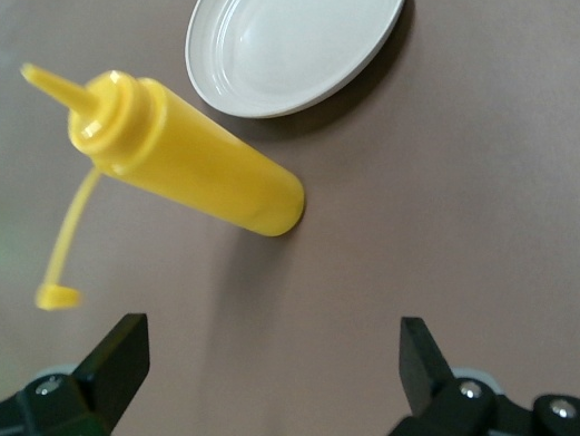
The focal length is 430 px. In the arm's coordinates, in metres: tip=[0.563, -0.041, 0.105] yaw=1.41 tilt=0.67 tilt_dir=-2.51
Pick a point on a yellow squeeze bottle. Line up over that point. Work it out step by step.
Yellow squeeze bottle: pixel (188, 162)
Spot straight below the gripper: (377, 323)
Offset right in the image ≈ -0.042 m
Offset up in the image ≈ 0.071 m
Image right, in the arm's axes = (cos(yaw), sin(yaw)) = (cos(1.41), sin(1.41)) = (0.160, 0.987)
Image up, in the arm's axes = (-sin(yaw), cos(yaw)) = (-0.987, 0.160)
Move = offset right × image right + offset up × image up = -0.042 × (0.160, 0.987) + 0.071 × (-0.987, 0.160) = (-0.077, -0.030) m
Goal = tip + move = (0.563, -0.041) + (-0.077, -0.030) = (0.486, -0.071) m
Distance to move = √((-0.077)² + (-0.030)²) = 0.083 m
Lined up before the move (within 0.02 m)? 0.083 ≥ 0.02, so no
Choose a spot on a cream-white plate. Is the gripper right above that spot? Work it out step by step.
Cream-white plate: pixel (298, 6)
Spot straight below the gripper: (377, 323)
Offset right in the image ≈ -0.050 m
Offset up in the image ≈ 0.248 m
Image right, in the arm's axes = (cos(yaw), sin(yaw)) = (cos(1.41), sin(1.41)) = (0.160, 0.987)
Image up, in the arm's axes = (-sin(yaw), cos(yaw)) = (-0.987, 0.160)
Move = offset right × image right + offset up × image up = -0.050 × (0.160, 0.987) + 0.248 × (-0.987, 0.160) = (-0.253, -0.010) m
Goal = tip + move = (0.563, -0.041) + (-0.253, -0.010) = (0.310, -0.051) m
Distance to move = √((-0.253)² + (-0.010)²) = 0.253 m
Lined up (within 0.02 m)? 0.253 ≥ 0.02, so no
